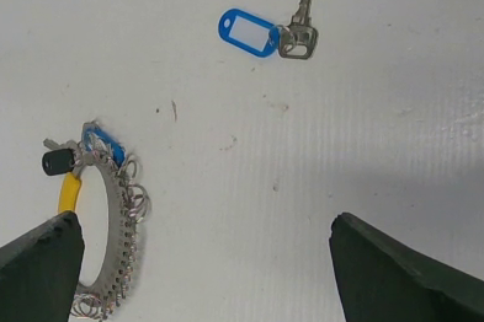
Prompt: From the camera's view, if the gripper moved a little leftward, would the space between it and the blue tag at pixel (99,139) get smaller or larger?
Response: smaller

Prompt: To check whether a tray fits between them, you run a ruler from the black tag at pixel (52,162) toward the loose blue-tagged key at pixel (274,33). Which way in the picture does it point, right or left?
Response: right

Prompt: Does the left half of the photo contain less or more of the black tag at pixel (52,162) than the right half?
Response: more

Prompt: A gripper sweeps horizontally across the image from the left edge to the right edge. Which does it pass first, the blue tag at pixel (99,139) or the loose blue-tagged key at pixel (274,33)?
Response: the blue tag

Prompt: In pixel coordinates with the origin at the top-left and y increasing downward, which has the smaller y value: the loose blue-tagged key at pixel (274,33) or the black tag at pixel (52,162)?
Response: the loose blue-tagged key

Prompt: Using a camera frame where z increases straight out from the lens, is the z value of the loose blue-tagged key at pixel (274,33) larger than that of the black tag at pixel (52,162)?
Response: no

